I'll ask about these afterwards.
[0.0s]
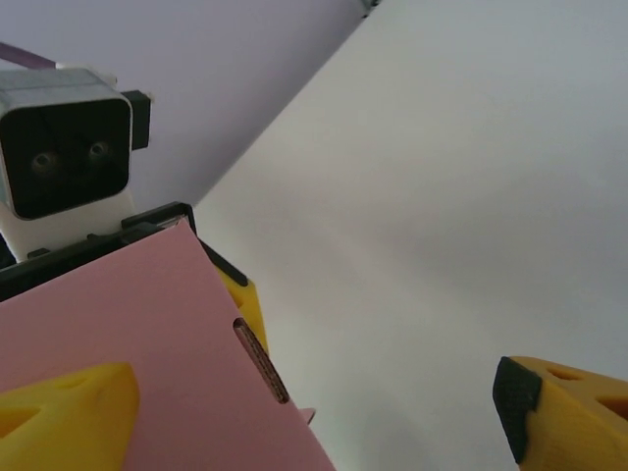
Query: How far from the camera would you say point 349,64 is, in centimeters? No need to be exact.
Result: 63 cm
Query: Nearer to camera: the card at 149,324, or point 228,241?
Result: the card at 149,324
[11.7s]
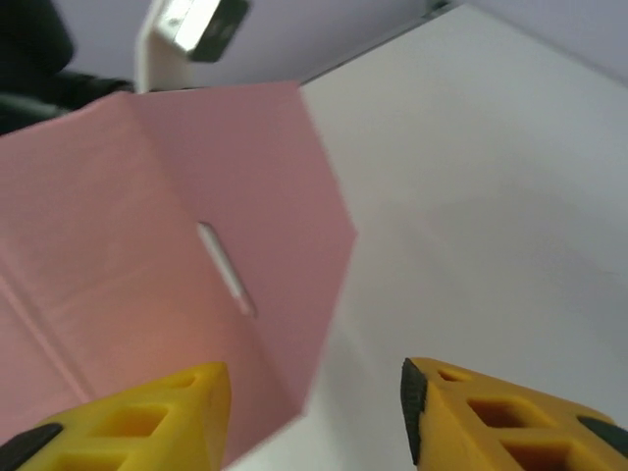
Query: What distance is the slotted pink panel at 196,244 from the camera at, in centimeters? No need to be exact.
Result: 10 cm
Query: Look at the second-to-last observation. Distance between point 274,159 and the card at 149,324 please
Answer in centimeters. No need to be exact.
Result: 53 cm
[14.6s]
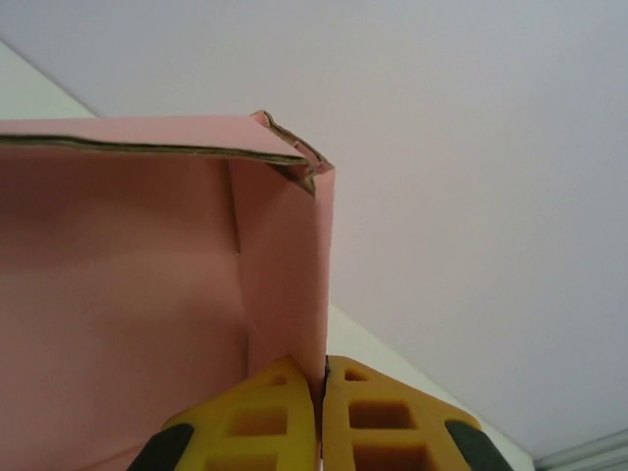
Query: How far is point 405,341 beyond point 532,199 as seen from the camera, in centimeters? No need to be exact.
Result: 15 cm
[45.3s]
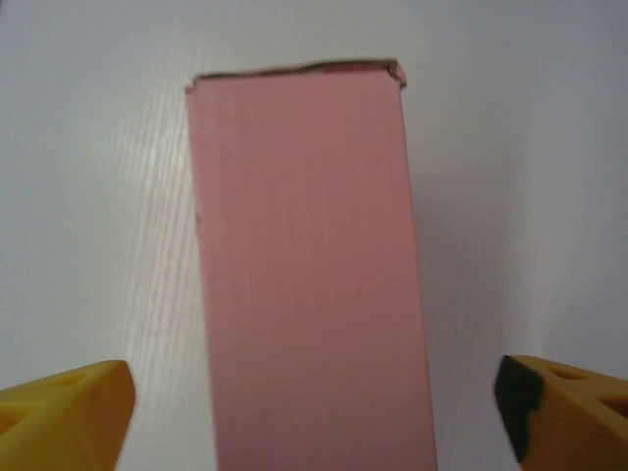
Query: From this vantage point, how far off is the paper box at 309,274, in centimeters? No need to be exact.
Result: 7 cm
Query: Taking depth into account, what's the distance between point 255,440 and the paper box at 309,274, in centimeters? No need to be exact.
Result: 3 cm
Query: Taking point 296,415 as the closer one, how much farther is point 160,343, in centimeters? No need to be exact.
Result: 10 cm
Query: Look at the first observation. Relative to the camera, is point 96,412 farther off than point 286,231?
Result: no
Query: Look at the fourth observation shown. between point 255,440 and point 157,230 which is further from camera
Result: point 157,230
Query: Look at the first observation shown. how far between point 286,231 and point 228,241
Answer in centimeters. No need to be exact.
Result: 11 cm
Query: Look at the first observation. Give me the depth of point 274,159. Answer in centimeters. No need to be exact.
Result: 61 cm
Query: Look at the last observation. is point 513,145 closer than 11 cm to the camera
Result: no
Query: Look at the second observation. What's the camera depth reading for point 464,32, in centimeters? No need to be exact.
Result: 67 cm
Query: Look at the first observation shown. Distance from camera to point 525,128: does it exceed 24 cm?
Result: yes
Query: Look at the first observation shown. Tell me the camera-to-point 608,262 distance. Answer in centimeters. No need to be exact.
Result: 27 cm
